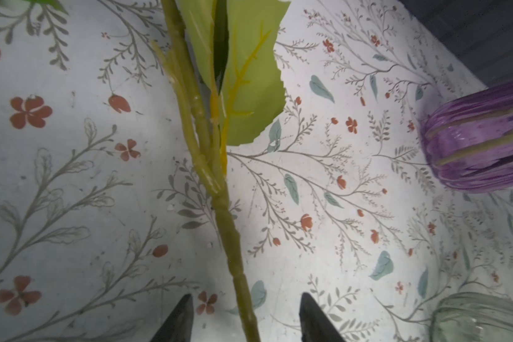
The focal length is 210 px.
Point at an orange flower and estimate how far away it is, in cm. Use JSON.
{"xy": [35, 117], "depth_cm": 10.3}
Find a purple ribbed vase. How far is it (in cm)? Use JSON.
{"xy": [481, 135], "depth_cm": 21.2}
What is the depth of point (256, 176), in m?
0.15
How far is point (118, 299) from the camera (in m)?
0.10
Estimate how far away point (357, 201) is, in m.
0.19
